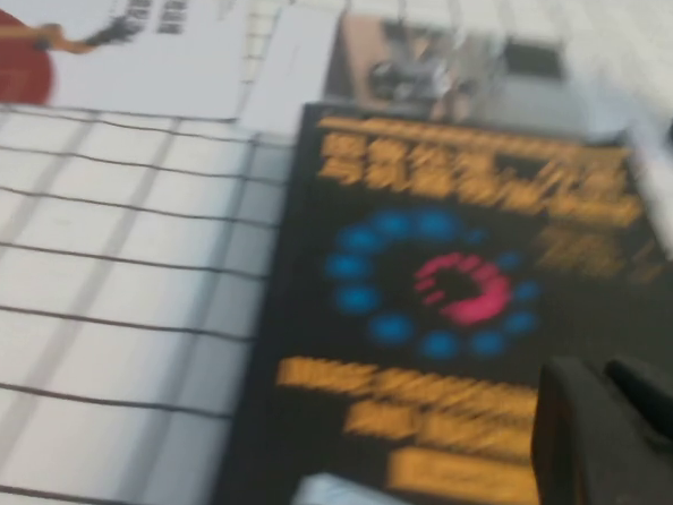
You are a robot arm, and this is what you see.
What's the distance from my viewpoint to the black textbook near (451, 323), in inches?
around 11.0 in
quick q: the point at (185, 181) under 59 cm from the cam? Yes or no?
yes
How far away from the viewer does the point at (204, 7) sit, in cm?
around 58.9 cm
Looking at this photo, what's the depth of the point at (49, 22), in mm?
around 528 mm
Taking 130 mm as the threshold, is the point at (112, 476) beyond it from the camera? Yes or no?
yes
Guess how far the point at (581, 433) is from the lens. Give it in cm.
around 8.8 cm
